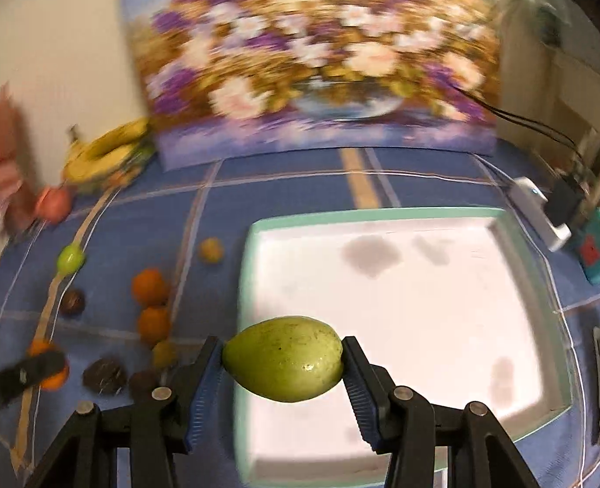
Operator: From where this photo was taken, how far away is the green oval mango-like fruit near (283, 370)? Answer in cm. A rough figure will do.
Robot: Measured from the camera, the green oval mango-like fruit near (283, 370) is 9 centimetres away.
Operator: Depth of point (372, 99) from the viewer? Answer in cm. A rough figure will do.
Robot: The depth of point (372, 99) is 35 centimetres.
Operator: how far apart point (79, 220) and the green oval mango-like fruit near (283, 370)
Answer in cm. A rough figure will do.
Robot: Measured in 3D, the distance from point (79, 220) to the green oval mango-like fruit near (283, 370) is 49 centimetres.
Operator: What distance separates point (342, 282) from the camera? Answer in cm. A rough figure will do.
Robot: The camera is separated from point (342, 282) by 24 centimetres.
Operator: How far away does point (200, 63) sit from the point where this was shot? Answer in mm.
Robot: Point (200, 63) sits 309 millimetres from the camera.
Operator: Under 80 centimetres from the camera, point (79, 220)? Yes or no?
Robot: Yes
